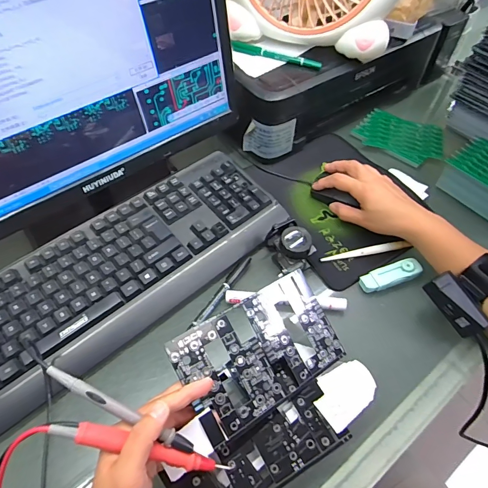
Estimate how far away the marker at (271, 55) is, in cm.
53.7
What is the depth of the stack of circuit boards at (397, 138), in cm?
61.5
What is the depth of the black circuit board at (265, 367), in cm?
36.3
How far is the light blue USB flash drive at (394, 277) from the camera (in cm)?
45.5
